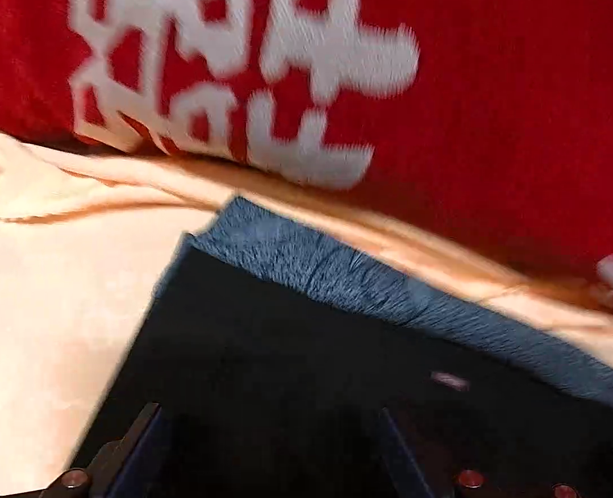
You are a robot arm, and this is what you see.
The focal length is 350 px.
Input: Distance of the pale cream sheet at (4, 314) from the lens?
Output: 0.173 metres
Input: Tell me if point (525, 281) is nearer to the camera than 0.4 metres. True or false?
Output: True
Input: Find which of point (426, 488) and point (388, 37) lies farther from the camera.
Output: Point (388, 37)
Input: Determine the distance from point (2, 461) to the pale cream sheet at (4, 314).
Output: 0.102 metres
